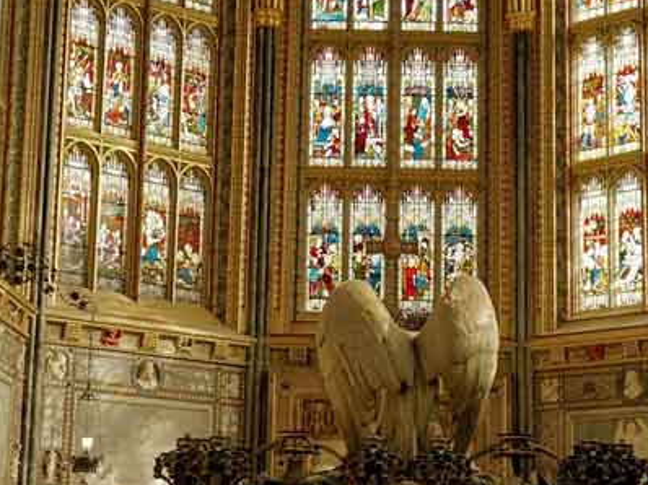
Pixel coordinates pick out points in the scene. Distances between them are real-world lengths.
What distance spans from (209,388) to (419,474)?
585 inches

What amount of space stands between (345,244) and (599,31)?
6612mm

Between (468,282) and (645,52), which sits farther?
(645,52)

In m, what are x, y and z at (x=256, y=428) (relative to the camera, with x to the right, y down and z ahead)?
(-1.27, 3.53, 33.14)

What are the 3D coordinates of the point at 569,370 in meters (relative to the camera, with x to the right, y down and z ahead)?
(4.60, 2.40, 32.46)

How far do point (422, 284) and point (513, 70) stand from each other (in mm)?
4668

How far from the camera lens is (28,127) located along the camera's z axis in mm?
30550

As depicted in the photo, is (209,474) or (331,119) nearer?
(209,474)

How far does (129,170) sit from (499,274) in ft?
24.5

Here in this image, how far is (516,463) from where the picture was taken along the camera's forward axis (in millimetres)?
19616

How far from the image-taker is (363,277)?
111 feet

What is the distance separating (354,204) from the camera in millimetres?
34680

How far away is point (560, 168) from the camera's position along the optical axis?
34.1 metres

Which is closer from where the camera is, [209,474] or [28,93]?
[209,474]

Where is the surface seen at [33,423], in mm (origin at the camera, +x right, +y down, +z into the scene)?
(-4916, 3063, 29772)

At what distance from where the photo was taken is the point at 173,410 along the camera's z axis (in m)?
32.2

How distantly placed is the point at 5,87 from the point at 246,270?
636cm

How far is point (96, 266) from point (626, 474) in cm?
1613

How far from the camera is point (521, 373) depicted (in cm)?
3300

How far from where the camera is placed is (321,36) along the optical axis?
35197 millimetres

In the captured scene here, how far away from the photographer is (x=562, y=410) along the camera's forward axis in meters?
32.4
